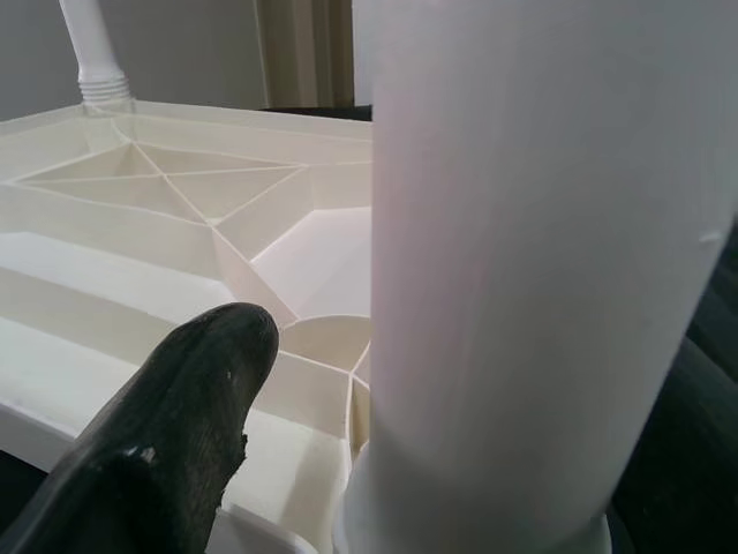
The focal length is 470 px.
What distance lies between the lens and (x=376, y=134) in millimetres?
58

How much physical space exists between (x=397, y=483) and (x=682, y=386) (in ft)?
0.133

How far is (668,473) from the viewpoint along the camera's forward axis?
6.0cm

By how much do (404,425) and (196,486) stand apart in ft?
0.097

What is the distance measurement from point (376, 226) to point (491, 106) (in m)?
0.021

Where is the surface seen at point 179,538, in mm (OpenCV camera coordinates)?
(-25, 35, 60)

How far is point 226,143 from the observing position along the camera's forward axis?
1.037 feet

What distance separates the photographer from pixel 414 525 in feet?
0.221

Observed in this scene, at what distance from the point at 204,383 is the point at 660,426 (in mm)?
62

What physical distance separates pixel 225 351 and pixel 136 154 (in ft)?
1.033

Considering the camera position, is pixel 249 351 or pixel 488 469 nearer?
pixel 488 469

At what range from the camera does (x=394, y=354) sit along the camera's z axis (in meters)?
0.061

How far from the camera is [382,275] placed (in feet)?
0.198

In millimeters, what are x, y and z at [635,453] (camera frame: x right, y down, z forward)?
(37, 25, 64)

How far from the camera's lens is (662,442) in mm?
61

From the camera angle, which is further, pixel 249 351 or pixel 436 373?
pixel 249 351

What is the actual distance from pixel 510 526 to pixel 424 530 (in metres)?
0.012

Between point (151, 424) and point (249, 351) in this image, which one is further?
point (249, 351)

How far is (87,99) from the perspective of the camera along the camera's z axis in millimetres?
395

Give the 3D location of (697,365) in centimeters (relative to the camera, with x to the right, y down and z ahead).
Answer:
(4.4, 1.3, 6.2)

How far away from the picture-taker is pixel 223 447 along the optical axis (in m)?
0.071
